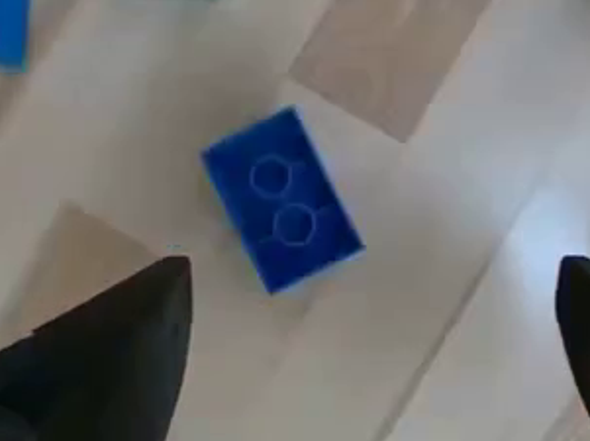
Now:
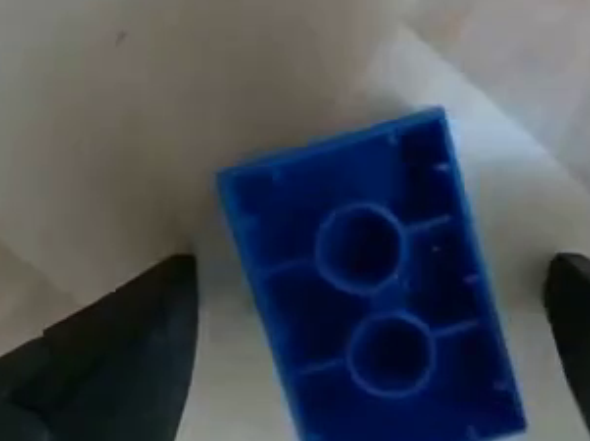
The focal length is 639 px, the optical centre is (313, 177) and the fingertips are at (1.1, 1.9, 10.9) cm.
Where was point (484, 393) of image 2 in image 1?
[344, 240]
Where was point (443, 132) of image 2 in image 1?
[295, 114]
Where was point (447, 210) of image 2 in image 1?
[307, 153]
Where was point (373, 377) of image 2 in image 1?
[287, 237]
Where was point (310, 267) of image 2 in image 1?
[249, 188]
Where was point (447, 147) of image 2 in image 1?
[299, 122]
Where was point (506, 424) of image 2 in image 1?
[355, 246]
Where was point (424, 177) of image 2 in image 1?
[293, 139]
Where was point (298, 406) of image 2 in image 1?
[256, 257]
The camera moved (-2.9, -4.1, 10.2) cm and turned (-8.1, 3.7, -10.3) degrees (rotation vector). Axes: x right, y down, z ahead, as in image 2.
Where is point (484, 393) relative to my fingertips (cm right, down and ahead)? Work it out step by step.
Same point in image 1: (344, 240)
Lens distortion: small
Without the rotation = (344, 240) rotated by (8.1, -3.7, 10.3) degrees = (299, 151)
Parallax in y = 151 - 393 = -242 px
Pixels from centre = 151 - 177 = -26 px
Depth = (focal length × move down - pixels from centre × move ahead) / parallax = (639 × (-4.1) - (-26) × 10.2) / (-242) = (-2619.9 - (-265.2)) / (-242) = -2354.7 / (-242) = 9.7 cm
Right of the camera = (x - centre x) × depth / focal length = (484 - 313) × 9.7 / 639 = 2.6 cm
Down from the camera = (y - centre y) × depth / focal length = (393 - 177) × 9.7 / 639 = 3.3 cm
Offset = (right, down, depth) - fingertips = (2.6, 3.3, 9.7) - (1.1, 1.9, 10.9) = (1.5, 1.4, -1.2) cm
Would the fingertips close on that exact spot? yes
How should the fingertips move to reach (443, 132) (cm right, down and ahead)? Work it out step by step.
Same point in image 1: (295, 114)
Lens distortion: small
Without the rotation = (295, 114) rotated by (8.1, -3.7, 10.3) degrees = (273, 15)
Parallax in x = 273 - 443 = -170 px
Pixels from centre = 273 - 313 = -40 px
Depth = (focal length × move right - pixels from centre × move ahead) / parallax = (639 × (-2.9) - (-40) × 10.2) / (-170) = (-1853.1 - (-408)) / (-170) = -1445.1 / (-170) = 8.5 cm
Right of the camera = (x - centre x) × depth / focal length = (443 - 313) × 8.5 / 639 = 1.7 cm
Down from the camera = (y - centre y) × depth / focal length = (132 - 177) × 8.5 / 639 = -0.6 cm
Offset = (right, down, depth) - fingertips = (1.7, -0.6, 8.5) - (1.1, 1.9, 10.9) = (0.6, -2.5, -2.4) cm
Would the fingertips close on that exact spot? no
